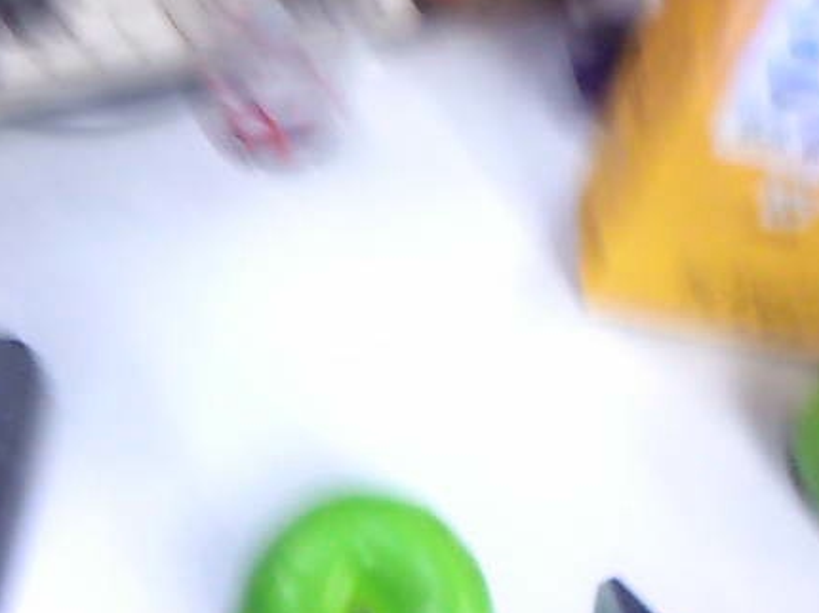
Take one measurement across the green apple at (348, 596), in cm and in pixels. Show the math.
Actual span: about 6.9 cm
Edge pixels: (244, 596), (488, 596)
Span in pixels = 488 - 244 = 244 px
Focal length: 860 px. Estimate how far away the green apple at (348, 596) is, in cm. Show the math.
Depth = focal length * actual span / span in pixels = 860 * 6.9 / 244 = 24.3 cm
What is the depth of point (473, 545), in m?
0.325
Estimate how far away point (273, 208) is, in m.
0.428
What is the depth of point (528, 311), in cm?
40.5
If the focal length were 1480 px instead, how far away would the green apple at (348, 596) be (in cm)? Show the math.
Depth = focal length * actual span / span in pixels = 1480 * 6.9 / 244 = 41.9 cm
